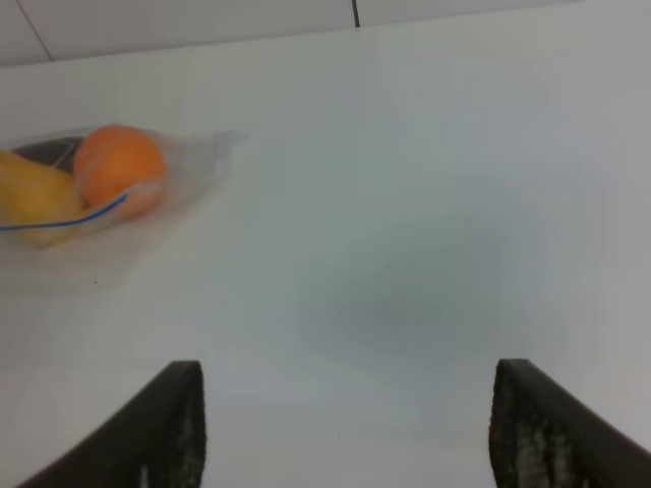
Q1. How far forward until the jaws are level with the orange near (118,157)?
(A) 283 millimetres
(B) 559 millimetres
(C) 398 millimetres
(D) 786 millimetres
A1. C

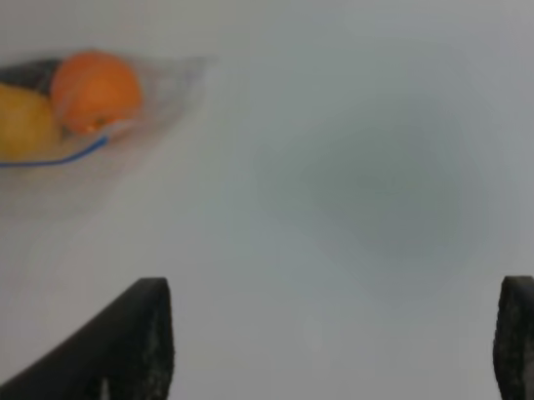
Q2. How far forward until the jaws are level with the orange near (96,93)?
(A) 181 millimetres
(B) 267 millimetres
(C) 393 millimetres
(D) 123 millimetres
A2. C

